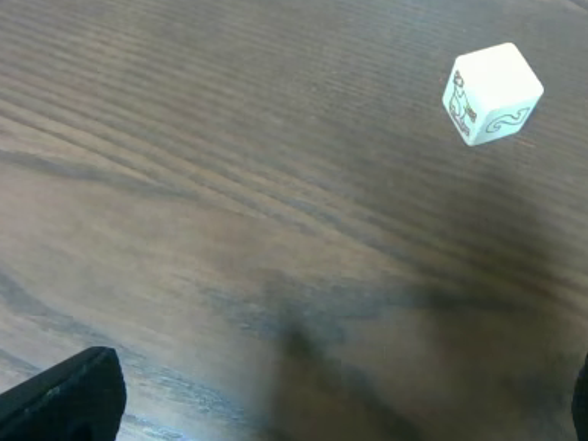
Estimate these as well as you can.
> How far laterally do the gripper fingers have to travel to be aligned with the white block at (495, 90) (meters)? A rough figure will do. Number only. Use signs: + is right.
0.06
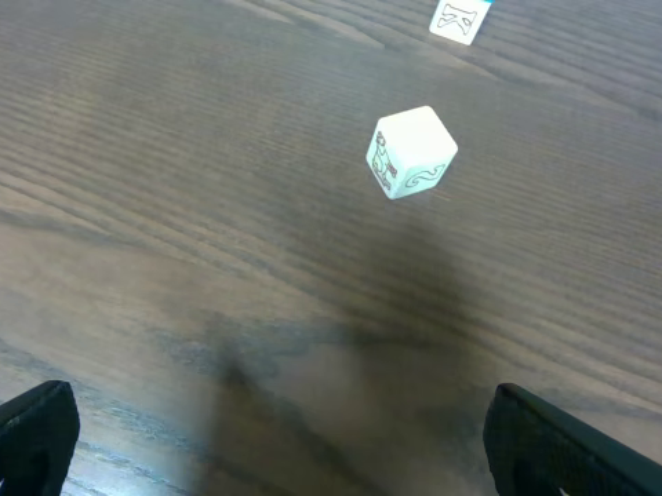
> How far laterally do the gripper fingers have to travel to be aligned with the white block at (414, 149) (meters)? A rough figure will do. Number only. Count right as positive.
0.06
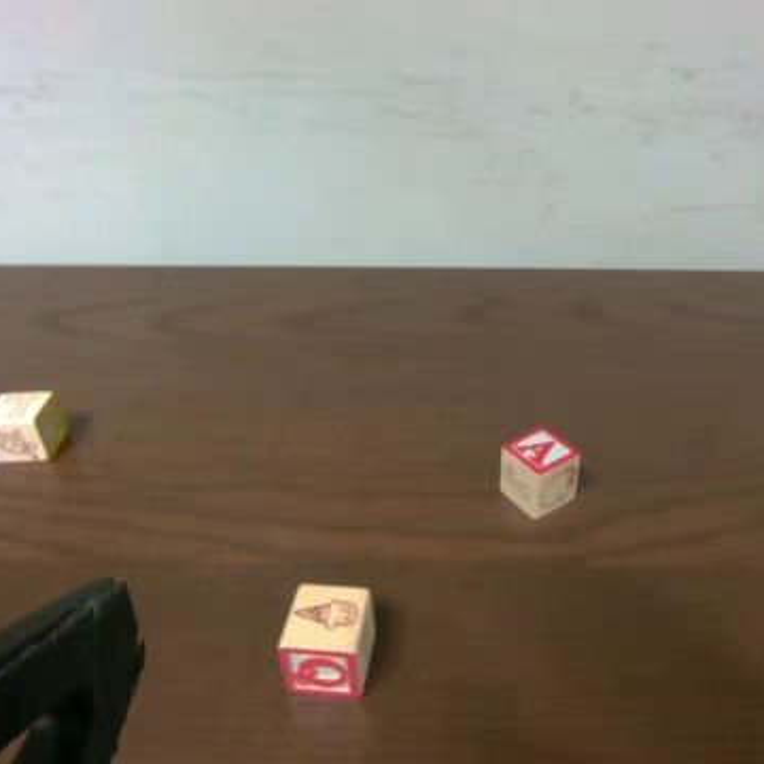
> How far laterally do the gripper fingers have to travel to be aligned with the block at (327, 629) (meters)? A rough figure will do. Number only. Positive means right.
-0.05
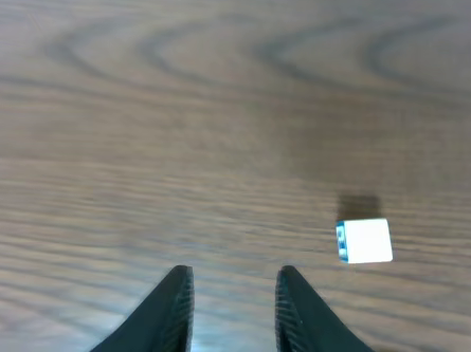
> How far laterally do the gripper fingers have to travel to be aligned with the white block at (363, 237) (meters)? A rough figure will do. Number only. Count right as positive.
0.10
